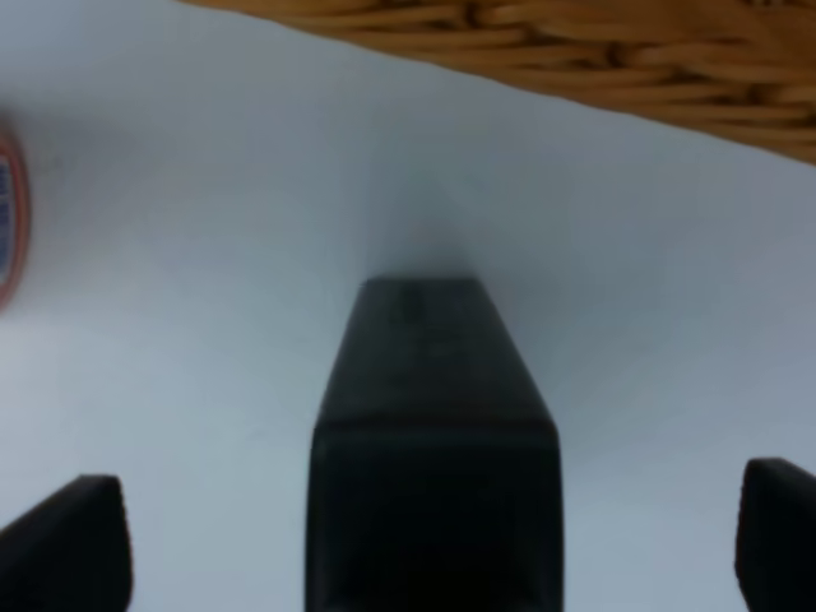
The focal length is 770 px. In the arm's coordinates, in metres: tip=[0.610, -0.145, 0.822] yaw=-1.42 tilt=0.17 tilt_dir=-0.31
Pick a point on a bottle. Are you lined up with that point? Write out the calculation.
Bottle: at (427, 421)
Where the gripper would land: (438, 509)
Error right in the image ~ -0.003 m
Error up in the image ~ 0.021 m
Image right, in the arm's axes = (cos(yaw), sin(yaw)) = (cos(-1.42), sin(-1.42)) = (0.150, -0.989)
Image up, in the arm's axes = (-sin(yaw), cos(yaw)) = (0.989, 0.150)
Move = error right * image right + error up * image up = -0.003 * (0.150, -0.989) + 0.021 * (0.989, 0.150) = (0.020, 0.006) m
New position = tip + move = (0.610, -0.145) + (0.020, 0.006) = (0.630, -0.139) m
Length of the move = sqrt(0.020**2 + 0.006**2) = 0.021 m
Lined up (within 0.02 m)? 0.021 >= 0.02, so no
